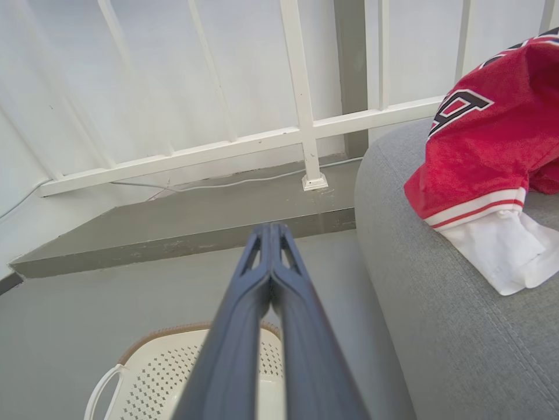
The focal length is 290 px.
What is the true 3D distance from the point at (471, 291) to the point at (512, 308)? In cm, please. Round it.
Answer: 3 centimetres.
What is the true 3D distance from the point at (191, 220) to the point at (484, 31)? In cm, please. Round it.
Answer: 97 centimetres.
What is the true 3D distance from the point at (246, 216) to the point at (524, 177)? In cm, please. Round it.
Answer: 68 centimetres.
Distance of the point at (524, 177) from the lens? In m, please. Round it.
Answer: 0.23 metres.
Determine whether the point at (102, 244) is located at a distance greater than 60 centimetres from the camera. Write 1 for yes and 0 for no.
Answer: 1
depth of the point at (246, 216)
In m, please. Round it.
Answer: 0.84 metres.
